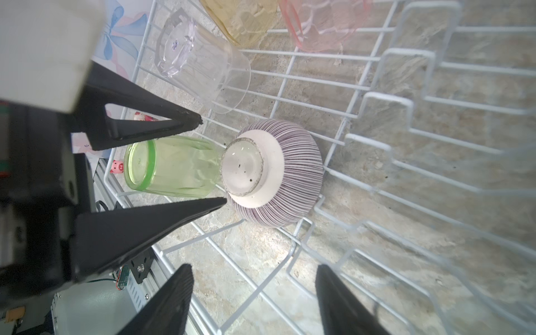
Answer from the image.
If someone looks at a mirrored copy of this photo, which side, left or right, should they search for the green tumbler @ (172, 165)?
right
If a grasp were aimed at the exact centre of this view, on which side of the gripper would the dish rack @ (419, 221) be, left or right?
right
